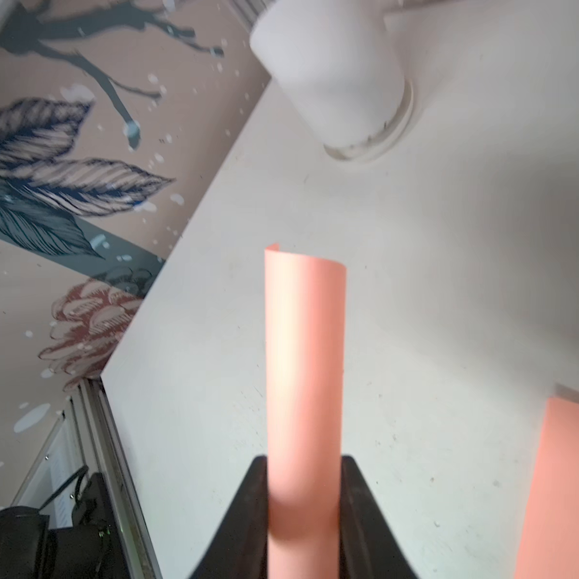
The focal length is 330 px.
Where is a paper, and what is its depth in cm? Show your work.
Pixel: (306, 282)
Opposite edges: (267, 411), (341, 411)
Span in the image = 341 - 267 = 74 px
Real span ≈ 1.7 cm
Depth = focal length * real span / span in the image = 330 * 1.7 / 74 = 7.6 cm
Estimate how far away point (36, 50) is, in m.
0.46
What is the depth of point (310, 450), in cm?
7.3
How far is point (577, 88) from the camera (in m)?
0.27
